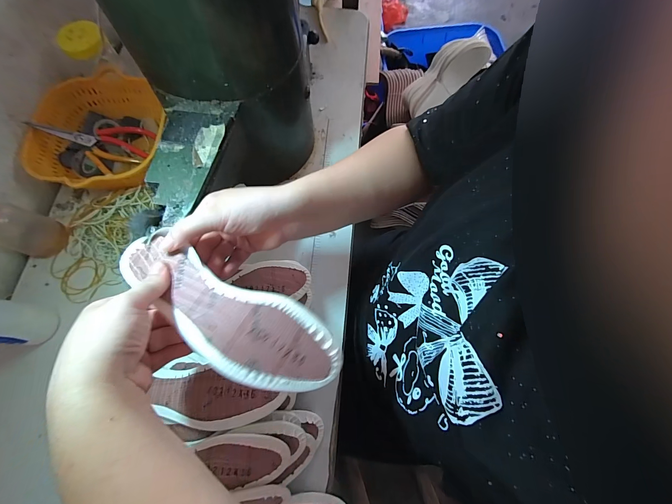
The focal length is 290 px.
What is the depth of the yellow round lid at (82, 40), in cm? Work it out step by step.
Endpoints: (55, 40), (102, 41)
Actual size ≈ 8.0 cm
Size in pixels = √((102 − 55)² + (41 − 40)²) = 47 px
Depth = focal length × actual size / size in pixels = 290 × 8.0 / 47 = 49.4 cm
